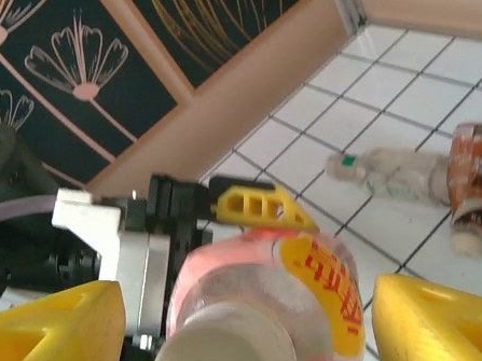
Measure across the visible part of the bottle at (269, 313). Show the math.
True size ≈ 6.1 cm
Endpoints: (168, 313), (361, 313)
Apparent size = 361 - 168 = 193 px
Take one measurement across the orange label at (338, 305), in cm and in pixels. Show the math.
True size ≈ 3.9 cm
Endpoints: (297, 237), (364, 347)
Apparent size = sqrt((364 - 297)^2 + (347 - 237)^2) = 129 px
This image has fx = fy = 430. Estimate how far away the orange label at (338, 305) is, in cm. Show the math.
Depth = focal length * true size / apparent size = 430 * 3.9 / 129 = 13.0 cm
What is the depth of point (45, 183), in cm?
24.1
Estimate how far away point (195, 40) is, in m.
0.81
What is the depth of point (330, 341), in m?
0.12
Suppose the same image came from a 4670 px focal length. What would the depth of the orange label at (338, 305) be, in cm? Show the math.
Depth = focal length * true size / apparent size = 4670 * 3.9 / 129 = 141.2 cm
